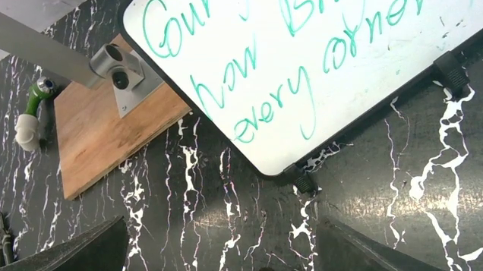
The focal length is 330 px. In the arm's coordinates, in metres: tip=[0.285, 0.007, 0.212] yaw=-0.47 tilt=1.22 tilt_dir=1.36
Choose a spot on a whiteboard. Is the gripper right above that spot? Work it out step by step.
Whiteboard: pixel (284, 61)
Spot straight below the gripper: (337, 243)
Gap right in the picture ≈ -0.004 m
Gap up in the picture ≈ 0.146 m
Picture right, in the arm's axes = (cos(yaw), sin(yaw)) = (cos(-0.47), sin(-0.47)) = (0.892, -0.453)
Picture up, in the arm's axes = (-sin(yaw), cos(yaw)) = (0.453, 0.892)
Move = gap right · picture right + gap up · picture up = -0.004 · (0.892, -0.453) + 0.146 · (0.453, 0.892) = (0.063, 0.132) m
New position = tip + move = (0.285, 0.007) + (0.063, 0.132) = (0.348, 0.139) m
Distance to move = √(0.063² + 0.132²) = 0.146 m
Lined up (within 0.02 m)? 0.146 ≥ 0.02, so no
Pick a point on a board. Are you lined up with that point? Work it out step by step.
Board: pixel (100, 137)
Spot straight below the gripper: (337, 243)
Gap right in the picture ≈ -0.359 m
Gap up in the picture ≈ 0.187 m
Picture right, in the arm's axes = (cos(yaw), sin(yaw)) = (cos(-0.47), sin(-0.47)) = (0.892, -0.453)
Picture up, in the arm's axes = (-sin(yaw), cos(yaw)) = (0.453, 0.892)
Move = gap right · picture right + gap up · picture up = -0.359 · (0.892, -0.453) + 0.187 · (0.453, 0.892) = (-0.236, 0.329) m
New position = tip + move = (0.285, 0.007) + (-0.236, 0.329) = (0.049, 0.336) m
Distance to move = √((-0.236)² + 0.329²) = 0.405 m
Lined up (within 0.02 m)? 0.405 ≥ 0.02, so no
